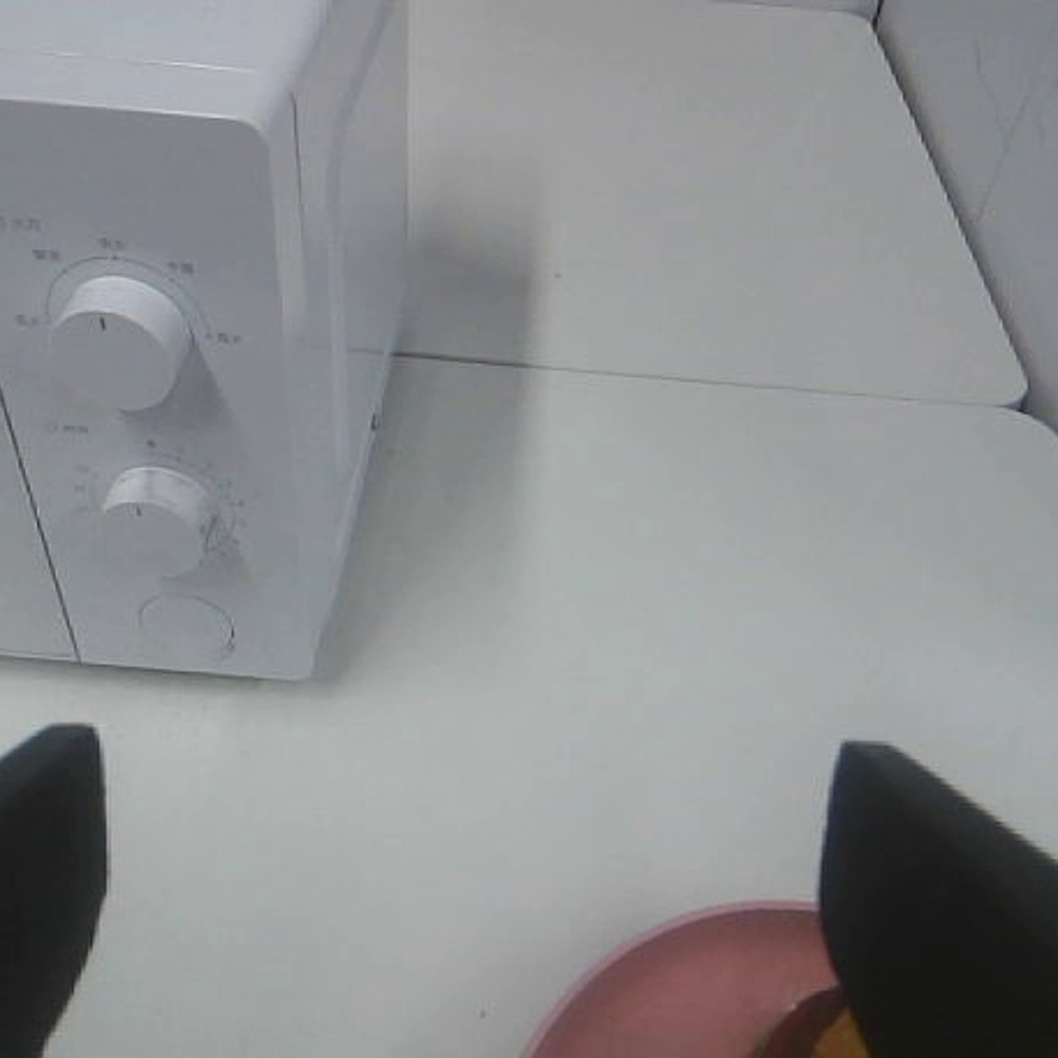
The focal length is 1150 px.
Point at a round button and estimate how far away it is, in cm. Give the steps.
Location: (119, 336)
Opposite edges: (92, 397), (148, 285)
Size in pixels = √((148 - 92)² + (397 - 285)²) = 125 px
Physical size ≈ 3.8 cm
Depth = focal length × physical size / size in pixels = 1150 × 3.8 / 125 = 35.0 cm
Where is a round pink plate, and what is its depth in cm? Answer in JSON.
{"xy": [658, 1029], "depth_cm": 37.2}
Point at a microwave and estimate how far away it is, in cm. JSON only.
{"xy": [72, 248], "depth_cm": 32.9}
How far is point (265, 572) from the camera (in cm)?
41.4
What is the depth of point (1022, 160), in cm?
69.9
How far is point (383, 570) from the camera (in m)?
0.518
